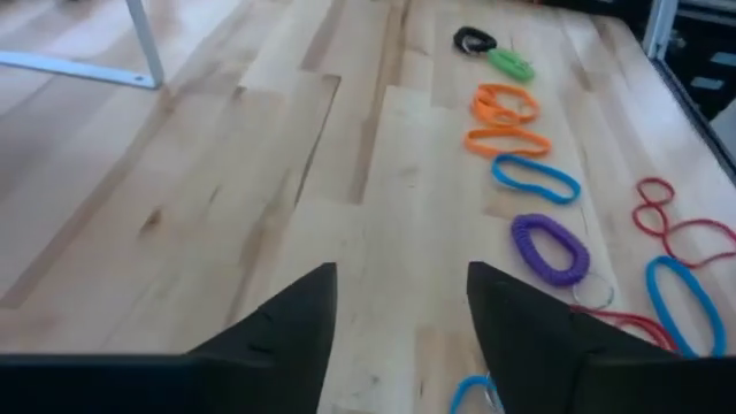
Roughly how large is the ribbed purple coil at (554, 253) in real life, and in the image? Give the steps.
Physical size: about 5.7 cm
Edges: (517, 216), (580, 279)
Size in the image = sqrt((580 - 517)^2 + (279 - 216)^2) = 89 px
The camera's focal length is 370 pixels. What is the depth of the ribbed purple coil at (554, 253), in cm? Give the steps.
Distance from the camera = focal length * physical size / size in the image = 370 * 5.7 / 89 = 23.7 cm
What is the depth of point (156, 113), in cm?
29.8
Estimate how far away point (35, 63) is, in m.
0.316
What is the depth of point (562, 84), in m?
0.404
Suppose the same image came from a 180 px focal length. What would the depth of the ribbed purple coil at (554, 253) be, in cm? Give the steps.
Distance from the camera = focal length * physical size / size in the image = 180 * 5.7 / 89 = 11.5 cm
